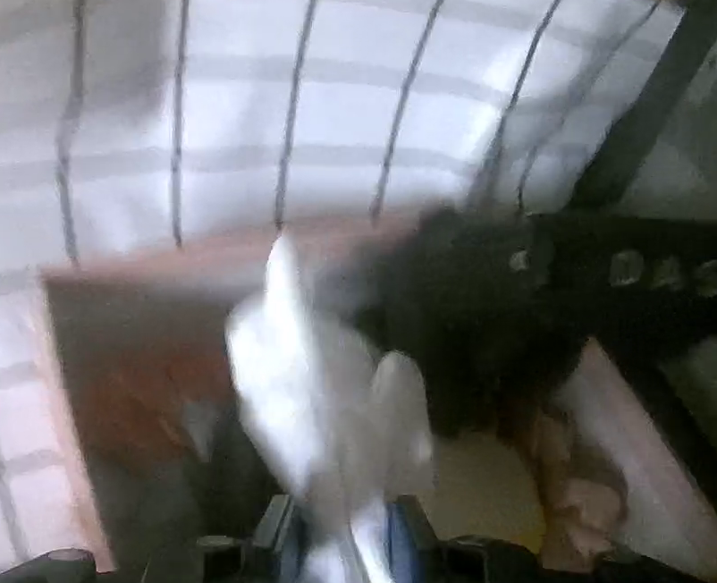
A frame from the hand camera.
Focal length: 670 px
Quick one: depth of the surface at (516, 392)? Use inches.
10.3 inches
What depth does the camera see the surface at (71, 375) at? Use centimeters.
19.1 centimeters
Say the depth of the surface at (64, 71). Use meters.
0.200 meters
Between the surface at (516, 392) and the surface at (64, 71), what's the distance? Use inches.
8.1 inches
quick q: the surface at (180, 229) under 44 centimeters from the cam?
yes
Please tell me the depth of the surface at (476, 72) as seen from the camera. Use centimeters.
26.9 centimeters
